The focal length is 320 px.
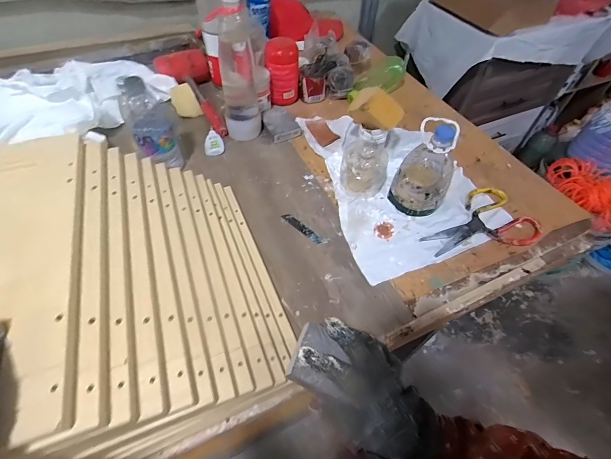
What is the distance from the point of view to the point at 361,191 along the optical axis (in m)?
0.654

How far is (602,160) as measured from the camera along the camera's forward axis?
4.362ft

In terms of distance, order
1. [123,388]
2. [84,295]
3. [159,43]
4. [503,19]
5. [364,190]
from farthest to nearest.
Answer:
[503,19] → [159,43] → [364,190] → [84,295] → [123,388]

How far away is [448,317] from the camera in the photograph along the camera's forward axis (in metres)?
0.517

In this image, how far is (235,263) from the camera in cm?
49.5

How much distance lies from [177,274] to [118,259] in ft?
0.231

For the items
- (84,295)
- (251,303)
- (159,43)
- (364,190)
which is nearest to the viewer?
(84,295)

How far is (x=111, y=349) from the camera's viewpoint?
1.021 ft

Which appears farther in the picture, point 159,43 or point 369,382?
point 159,43

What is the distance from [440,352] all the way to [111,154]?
4.288 ft

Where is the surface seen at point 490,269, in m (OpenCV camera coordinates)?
(0.326, 0.070, 0.567)

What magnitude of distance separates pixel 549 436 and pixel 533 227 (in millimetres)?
1002

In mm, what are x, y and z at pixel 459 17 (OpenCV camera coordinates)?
(566, -777, 1177)

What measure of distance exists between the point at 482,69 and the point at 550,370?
46.03 inches

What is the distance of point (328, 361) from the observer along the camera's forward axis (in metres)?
0.356

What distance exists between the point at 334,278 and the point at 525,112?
1511 millimetres

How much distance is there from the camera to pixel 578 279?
1.329 metres

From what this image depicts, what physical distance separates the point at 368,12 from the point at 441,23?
0.299 m

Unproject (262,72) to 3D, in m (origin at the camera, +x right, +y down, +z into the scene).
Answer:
(-0.099, -0.364, 0.749)

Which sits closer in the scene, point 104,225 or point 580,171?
point 104,225

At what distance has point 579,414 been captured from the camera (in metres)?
1.160

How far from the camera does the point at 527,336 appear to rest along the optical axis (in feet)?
4.397

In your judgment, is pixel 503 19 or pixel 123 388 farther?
pixel 503 19
